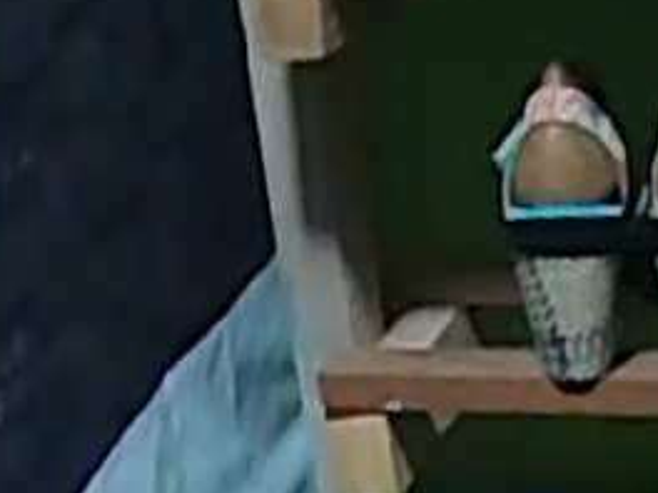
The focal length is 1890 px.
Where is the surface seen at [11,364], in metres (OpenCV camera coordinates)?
(-0.133, 0.049, 0.789)

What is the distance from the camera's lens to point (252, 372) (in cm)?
105.5

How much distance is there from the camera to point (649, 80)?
1.01 meters

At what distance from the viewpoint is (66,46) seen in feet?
2.62

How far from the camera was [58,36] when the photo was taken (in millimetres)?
794

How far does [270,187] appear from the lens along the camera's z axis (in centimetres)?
93.8

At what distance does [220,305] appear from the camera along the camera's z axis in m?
0.98

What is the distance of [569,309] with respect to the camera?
2.966ft

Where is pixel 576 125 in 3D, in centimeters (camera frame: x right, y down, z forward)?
(11.5, -5.6, 87.7)

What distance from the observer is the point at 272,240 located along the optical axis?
973 mm

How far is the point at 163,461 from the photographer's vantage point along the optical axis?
0.98m

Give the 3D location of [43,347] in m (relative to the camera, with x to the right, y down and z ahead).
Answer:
(-0.122, 0.043, 0.810)
